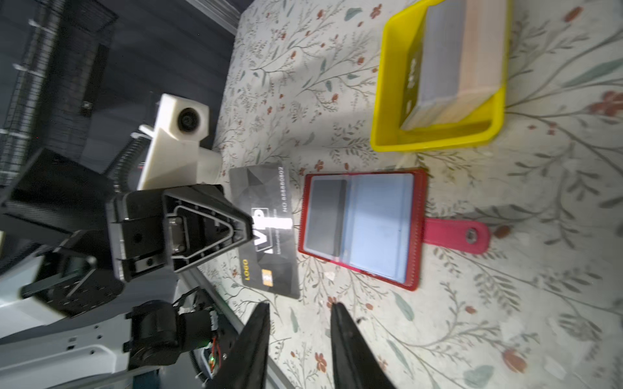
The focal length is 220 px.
Input: Give the straight-line distance between the grey card at 327,216 and the tool tip.
(1) 39.4 centimetres (2) 18.0 centimetres
Output: 2
